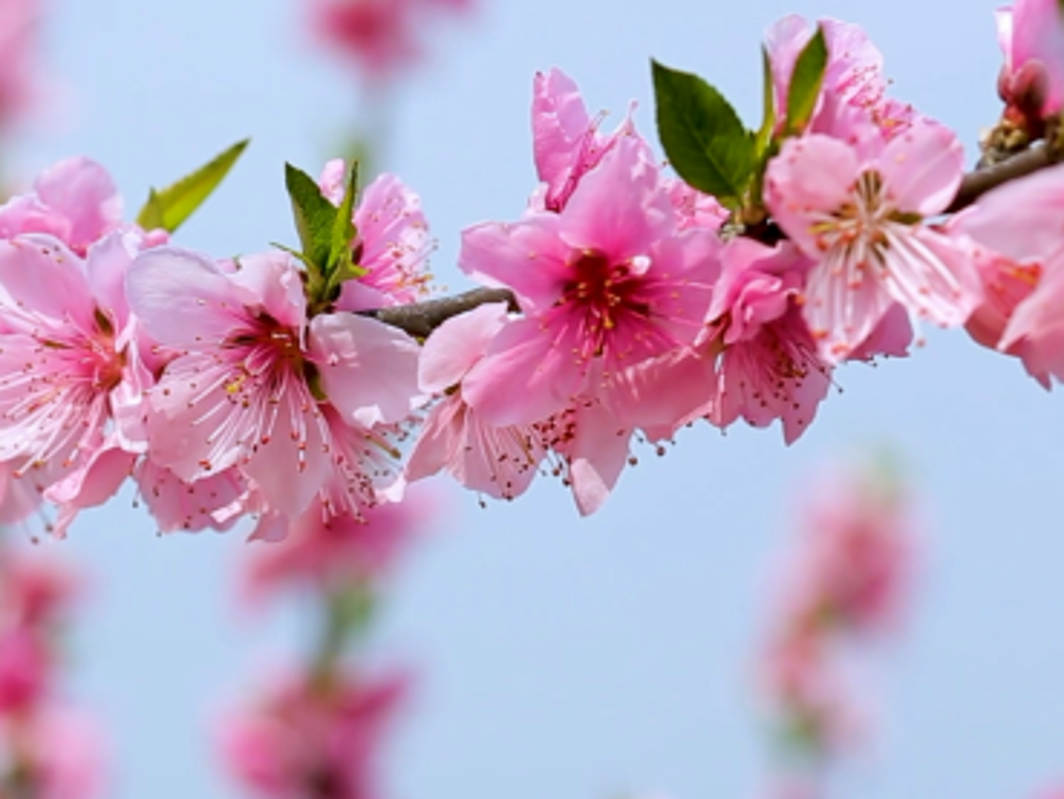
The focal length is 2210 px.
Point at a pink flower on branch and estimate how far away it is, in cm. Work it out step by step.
Location: (266, 379)
Edges: (128, 284), (399, 488)
Span in pixels = √((399 − 128)² + (488 − 284)²) = 339 px
Actual span ≈ 4.3 cm
Depth = focal length × actual span / span in pixels = 2210 × 4.3 / 339 = 28.0 cm
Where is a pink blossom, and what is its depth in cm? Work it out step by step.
Location: (595, 301)
Edges: (543, 419), (650, 157)
Span in pixels = √((650 − 543)² + (419 − 157)²) = 283 px
Actual span ≈ 3.5 cm
Depth = focal length × actual span / span in pixels = 2210 × 3.5 / 283 = 27.3 cm
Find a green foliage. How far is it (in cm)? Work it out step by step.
Location: (324, 235)
Edges: (301, 168), (330, 304)
Span in pixels = √((330 − 301)² + (304 − 168)²) = 139 px
Actual span ≈ 1.7 cm
Depth = focal length × actual span / span in pixels = 2210 × 1.7 / 139 = 27.0 cm
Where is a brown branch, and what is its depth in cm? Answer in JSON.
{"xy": [967, 194], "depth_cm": 26.9}
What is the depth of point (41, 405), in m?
0.292
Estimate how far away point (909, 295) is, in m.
0.263
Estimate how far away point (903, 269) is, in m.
0.265
